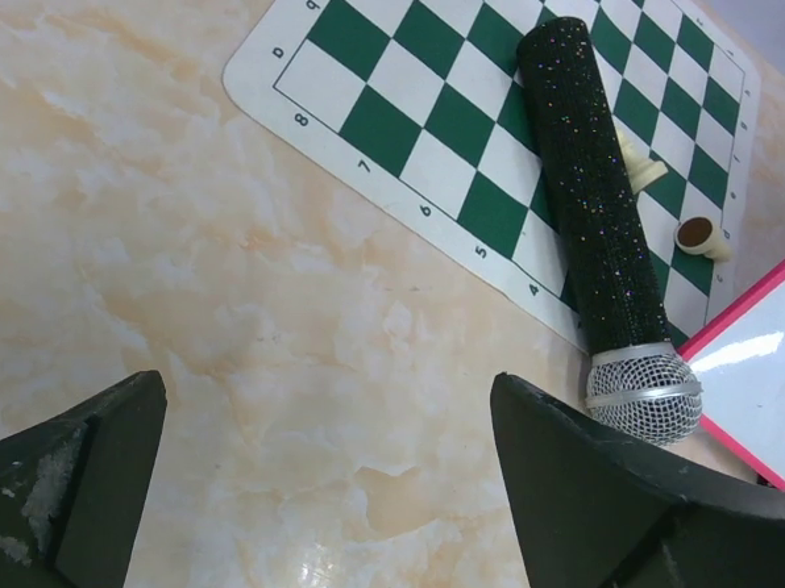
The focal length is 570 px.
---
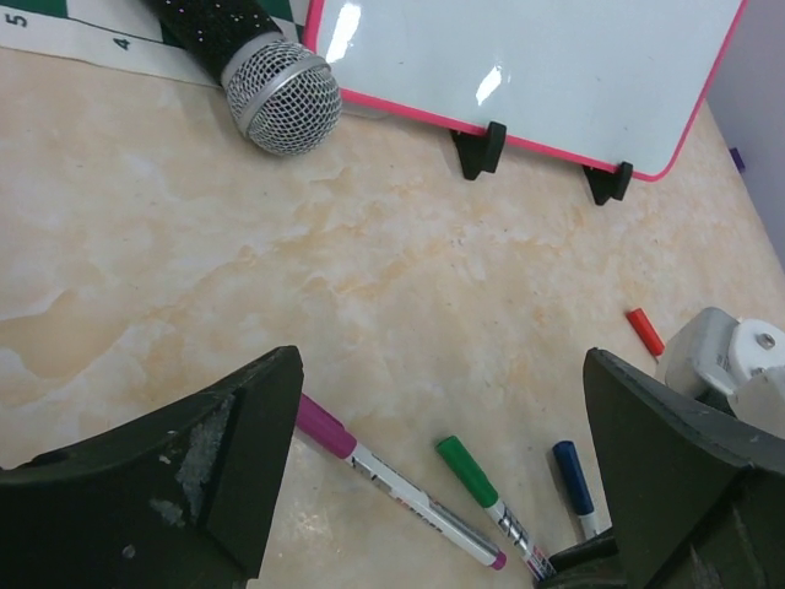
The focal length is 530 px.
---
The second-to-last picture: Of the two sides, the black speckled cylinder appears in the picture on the right.
